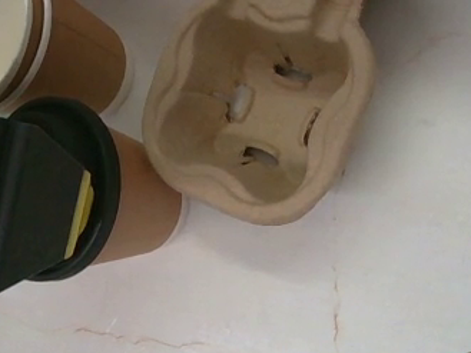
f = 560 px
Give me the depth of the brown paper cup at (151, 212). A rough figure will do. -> Approximately 0.30 meters.
